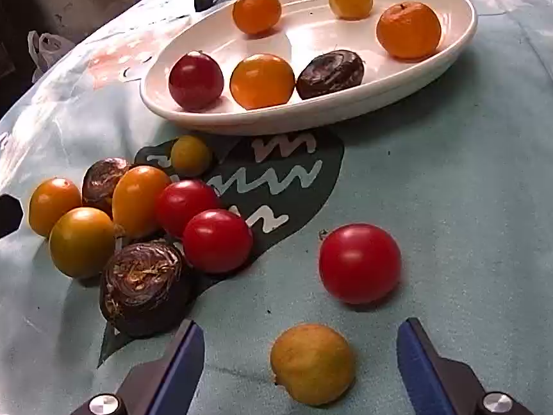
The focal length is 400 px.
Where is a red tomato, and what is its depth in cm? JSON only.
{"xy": [359, 258], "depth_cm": 13.8}
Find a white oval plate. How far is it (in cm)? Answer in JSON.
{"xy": [309, 29], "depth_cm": 32.4}
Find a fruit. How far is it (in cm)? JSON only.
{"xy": [309, 359], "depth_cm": 11.9}
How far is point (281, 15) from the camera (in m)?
0.32
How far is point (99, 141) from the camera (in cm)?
29.7
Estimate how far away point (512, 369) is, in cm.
11.6
